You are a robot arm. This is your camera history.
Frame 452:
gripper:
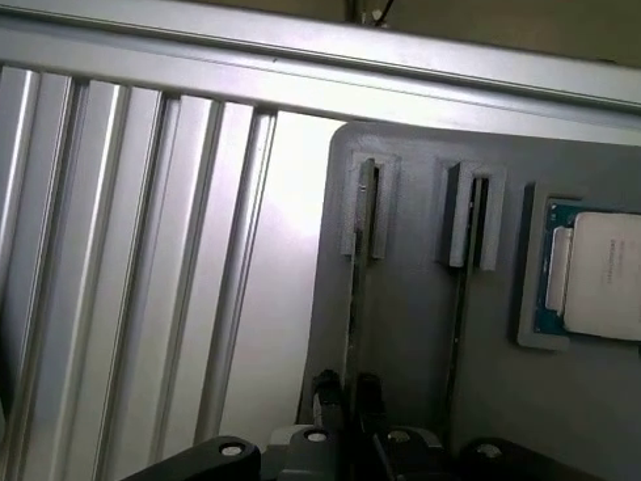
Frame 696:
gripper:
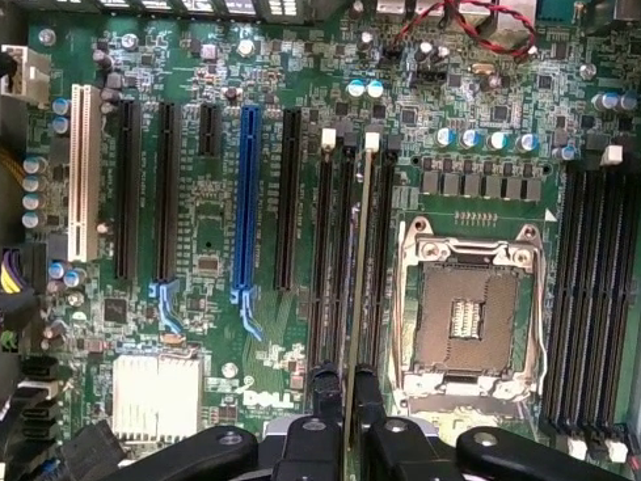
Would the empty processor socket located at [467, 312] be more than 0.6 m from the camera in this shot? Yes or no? no
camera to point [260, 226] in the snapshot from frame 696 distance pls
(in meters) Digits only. 0.263
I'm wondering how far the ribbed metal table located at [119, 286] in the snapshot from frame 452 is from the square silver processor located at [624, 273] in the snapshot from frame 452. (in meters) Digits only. 0.188
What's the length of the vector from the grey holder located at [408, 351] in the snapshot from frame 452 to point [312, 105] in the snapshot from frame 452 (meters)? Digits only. 0.101
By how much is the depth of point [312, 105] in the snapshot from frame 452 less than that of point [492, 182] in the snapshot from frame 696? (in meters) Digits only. 0.056
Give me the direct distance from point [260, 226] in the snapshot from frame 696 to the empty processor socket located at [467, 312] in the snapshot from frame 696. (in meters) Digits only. 0.115
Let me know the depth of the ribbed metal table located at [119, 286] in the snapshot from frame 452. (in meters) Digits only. 0.210
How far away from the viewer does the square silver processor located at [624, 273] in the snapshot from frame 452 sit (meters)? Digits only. 0.174
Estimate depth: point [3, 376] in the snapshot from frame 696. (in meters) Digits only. 0.261
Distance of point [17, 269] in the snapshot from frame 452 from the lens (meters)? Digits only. 0.212
